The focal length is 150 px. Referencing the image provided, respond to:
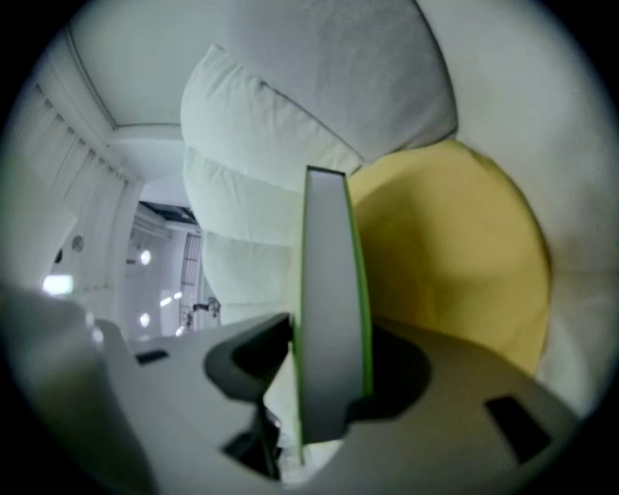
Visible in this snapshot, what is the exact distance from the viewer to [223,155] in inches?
7.69

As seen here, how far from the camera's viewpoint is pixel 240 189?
23.6 cm

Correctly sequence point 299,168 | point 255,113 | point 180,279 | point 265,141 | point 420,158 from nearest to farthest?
point 420,158 < point 255,113 < point 265,141 < point 299,168 < point 180,279

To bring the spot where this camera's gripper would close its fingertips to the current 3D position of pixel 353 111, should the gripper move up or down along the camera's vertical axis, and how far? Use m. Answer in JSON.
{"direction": "up", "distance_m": 0.175}

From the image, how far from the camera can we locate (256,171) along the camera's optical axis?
213 millimetres

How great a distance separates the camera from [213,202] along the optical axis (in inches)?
10.02

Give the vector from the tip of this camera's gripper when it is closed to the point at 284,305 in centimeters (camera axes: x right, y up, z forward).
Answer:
(-5.7, -9.1, 20.7)

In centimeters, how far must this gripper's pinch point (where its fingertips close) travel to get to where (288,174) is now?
19.1

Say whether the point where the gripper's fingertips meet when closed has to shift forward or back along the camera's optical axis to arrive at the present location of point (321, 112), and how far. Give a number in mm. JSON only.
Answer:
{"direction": "forward", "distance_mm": 22}

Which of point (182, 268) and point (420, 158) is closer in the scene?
point (420, 158)

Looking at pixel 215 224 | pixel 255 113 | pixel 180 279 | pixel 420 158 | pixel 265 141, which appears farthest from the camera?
pixel 180 279

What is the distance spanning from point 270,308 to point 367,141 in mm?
351

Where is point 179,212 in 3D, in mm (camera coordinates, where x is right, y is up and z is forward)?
(-4331, 966, 3727)

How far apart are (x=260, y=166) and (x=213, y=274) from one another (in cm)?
28.3

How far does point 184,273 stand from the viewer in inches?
181.80

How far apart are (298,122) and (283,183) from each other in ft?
0.319

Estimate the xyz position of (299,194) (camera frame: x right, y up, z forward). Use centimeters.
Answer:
(-2.4, 8.3, 24.8)

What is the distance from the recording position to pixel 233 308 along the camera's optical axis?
1.057 feet

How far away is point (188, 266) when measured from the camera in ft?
15.450

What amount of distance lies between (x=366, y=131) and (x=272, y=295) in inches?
13.29

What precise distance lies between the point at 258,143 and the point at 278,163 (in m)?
0.040

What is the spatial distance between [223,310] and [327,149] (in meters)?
0.424

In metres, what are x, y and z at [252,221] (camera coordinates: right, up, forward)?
(-0.118, 0.040, 0.275)

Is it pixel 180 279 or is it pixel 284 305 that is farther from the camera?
pixel 180 279

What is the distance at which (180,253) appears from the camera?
15.440ft

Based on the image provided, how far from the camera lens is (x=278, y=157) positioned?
7.36 inches

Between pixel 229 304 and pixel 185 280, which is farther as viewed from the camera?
pixel 185 280
